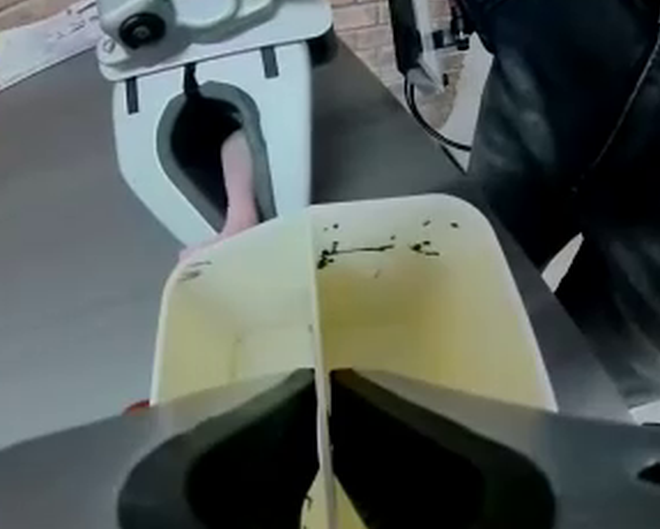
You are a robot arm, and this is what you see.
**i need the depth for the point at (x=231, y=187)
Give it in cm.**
14.1 centimeters

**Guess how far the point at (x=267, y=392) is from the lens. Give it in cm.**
9.2 centimeters

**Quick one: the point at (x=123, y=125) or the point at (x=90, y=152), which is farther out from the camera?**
The point at (x=90, y=152)

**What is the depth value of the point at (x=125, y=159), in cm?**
13.7 centimeters

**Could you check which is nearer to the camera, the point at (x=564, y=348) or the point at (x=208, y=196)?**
The point at (x=208, y=196)

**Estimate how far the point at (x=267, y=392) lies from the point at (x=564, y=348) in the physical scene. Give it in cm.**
18.2 centimeters

